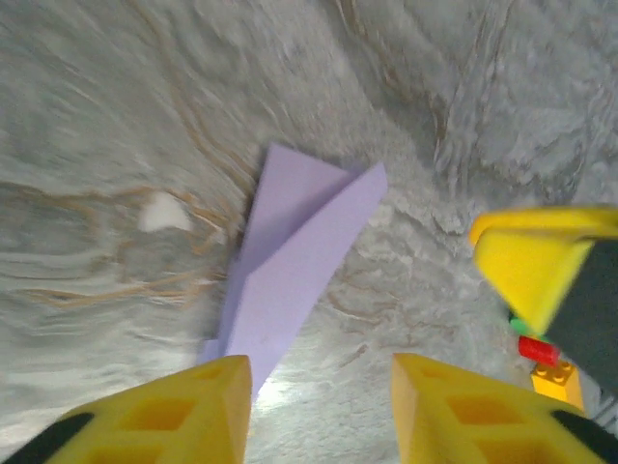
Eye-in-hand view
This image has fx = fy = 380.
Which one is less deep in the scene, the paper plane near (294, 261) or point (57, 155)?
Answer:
point (57, 155)
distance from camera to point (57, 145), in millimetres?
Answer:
roughly 144 millimetres
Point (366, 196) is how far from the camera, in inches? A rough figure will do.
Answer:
roughly 9 inches
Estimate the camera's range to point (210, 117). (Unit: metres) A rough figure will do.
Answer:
roughly 0.18 metres
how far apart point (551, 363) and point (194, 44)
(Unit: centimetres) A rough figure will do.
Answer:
roughly 40 centimetres
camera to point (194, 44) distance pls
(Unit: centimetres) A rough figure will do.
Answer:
roughly 17 centimetres
